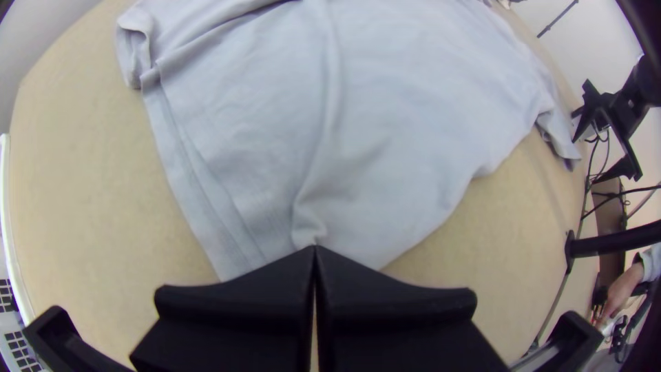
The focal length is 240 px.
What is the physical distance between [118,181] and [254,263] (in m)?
0.115

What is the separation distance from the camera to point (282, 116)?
0.501ft

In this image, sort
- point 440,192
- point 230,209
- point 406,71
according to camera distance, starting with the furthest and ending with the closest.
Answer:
point 406,71
point 440,192
point 230,209

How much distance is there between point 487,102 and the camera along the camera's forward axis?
0.194 meters

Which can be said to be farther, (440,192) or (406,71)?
(406,71)

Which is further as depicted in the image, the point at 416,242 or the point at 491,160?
the point at 491,160

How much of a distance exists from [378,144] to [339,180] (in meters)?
0.040

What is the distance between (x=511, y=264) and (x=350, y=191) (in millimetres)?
178

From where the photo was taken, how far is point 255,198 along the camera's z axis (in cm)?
13.9

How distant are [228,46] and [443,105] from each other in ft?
0.630

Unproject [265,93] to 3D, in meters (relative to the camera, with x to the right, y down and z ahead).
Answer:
(-0.034, -0.068, 0.155)

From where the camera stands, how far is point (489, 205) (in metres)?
0.166

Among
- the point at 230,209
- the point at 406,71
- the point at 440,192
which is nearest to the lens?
the point at 230,209

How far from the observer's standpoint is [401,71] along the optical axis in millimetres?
181

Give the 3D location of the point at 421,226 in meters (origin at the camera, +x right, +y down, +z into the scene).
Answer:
(0.072, 0.024, 0.148)

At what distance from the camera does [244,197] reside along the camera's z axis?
0.454 feet

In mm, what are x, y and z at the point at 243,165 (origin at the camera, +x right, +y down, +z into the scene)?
(-44, -15, 143)

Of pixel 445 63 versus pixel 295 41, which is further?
pixel 445 63

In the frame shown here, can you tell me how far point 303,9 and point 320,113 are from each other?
13.3cm

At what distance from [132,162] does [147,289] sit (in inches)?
3.44

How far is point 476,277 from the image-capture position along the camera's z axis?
0.149 m

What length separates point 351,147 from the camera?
153 mm

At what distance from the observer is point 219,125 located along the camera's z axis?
146mm
